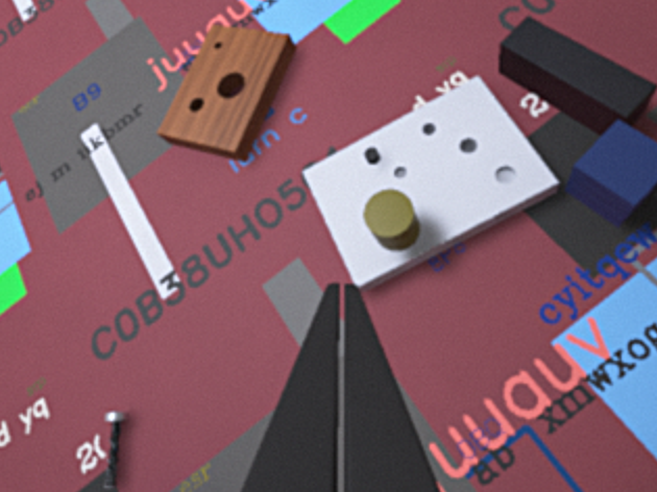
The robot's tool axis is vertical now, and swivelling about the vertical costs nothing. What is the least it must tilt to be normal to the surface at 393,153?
0°
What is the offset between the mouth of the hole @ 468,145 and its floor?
1.0 cm
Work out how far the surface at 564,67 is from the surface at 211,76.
21.4 cm
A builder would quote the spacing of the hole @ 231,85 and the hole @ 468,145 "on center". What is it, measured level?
15.7 cm
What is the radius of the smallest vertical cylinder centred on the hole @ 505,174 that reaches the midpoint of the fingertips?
9.8 cm
